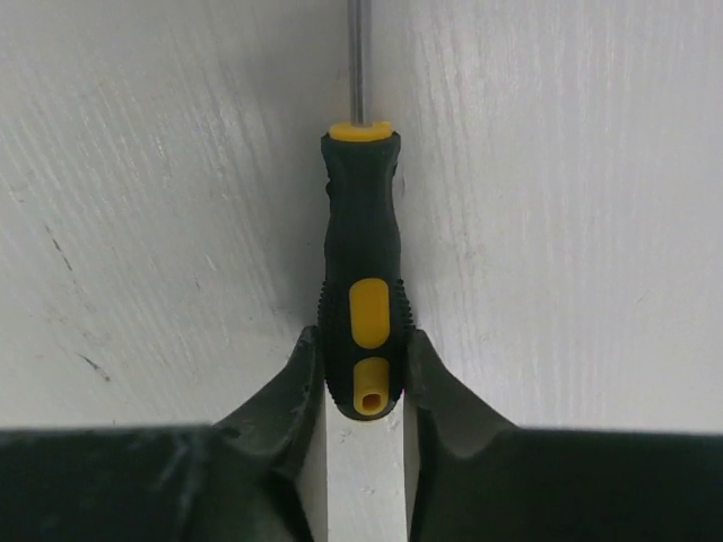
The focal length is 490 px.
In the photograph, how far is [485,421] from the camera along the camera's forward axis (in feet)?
0.254

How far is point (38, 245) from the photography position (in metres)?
0.130

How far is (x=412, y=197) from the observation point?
12.8 cm

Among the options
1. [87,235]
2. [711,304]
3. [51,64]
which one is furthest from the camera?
[711,304]

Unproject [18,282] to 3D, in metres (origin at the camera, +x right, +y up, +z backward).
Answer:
(-0.094, -0.003, -0.136)

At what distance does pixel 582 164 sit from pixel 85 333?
0.148 meters

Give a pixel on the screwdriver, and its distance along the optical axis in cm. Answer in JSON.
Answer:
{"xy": [358, 226], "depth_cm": 11.7}

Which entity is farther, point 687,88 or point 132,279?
point 132,279

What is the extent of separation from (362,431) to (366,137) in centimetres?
10.7

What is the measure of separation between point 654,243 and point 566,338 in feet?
0.127

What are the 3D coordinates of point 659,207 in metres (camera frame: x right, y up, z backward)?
(0.083, 0.018, -0.132)

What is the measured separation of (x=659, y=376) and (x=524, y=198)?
0.296ft

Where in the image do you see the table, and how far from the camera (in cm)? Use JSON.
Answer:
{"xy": [630, 226], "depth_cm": 13.5}

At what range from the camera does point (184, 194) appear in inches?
4.91

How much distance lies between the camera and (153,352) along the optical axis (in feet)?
0.493

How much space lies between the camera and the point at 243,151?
120 mm

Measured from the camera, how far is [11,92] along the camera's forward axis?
4.36 inches

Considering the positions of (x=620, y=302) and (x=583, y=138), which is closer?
(x=583, y=138)

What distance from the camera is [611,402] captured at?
17.1 cm
